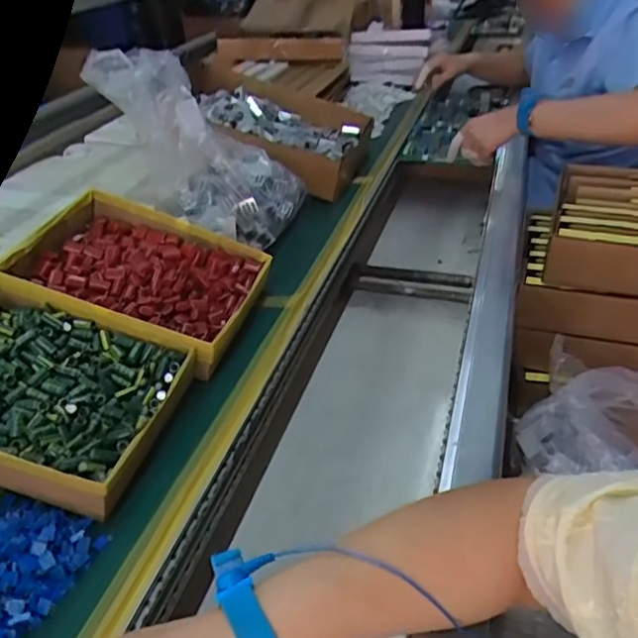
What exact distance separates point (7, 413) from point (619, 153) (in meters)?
1.07

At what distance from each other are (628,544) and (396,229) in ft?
2.78

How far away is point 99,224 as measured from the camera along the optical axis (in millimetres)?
704

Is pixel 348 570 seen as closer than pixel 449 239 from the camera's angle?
Yes

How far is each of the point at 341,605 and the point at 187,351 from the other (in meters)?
0.30

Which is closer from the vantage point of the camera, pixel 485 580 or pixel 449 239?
pixel 485 580

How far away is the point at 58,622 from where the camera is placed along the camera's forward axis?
0.40 meters

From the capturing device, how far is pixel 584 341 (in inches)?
30.43

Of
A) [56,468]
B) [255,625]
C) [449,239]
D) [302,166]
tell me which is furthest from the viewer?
[449,239]

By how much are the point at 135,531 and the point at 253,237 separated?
16.38 inches

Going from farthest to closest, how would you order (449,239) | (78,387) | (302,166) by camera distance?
1. (449,239)
2. (302,166)
3. (78,387)

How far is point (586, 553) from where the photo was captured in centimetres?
32.5

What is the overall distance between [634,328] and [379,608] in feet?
1.88

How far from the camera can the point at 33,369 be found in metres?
0.54

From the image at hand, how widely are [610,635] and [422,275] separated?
2.017ft

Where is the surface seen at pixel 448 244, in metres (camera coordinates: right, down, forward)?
(0.228, -0.132, 1.015)

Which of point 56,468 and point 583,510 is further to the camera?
point 56,468

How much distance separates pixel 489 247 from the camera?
29.87 inches

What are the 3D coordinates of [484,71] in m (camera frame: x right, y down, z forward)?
(0.371, -0.553, 1.288)

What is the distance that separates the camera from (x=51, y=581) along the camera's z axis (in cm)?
41.7

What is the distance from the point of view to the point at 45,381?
517mm

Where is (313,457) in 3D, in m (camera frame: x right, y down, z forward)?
(-0.006, 0.159, 0.663)

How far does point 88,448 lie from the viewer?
467mm
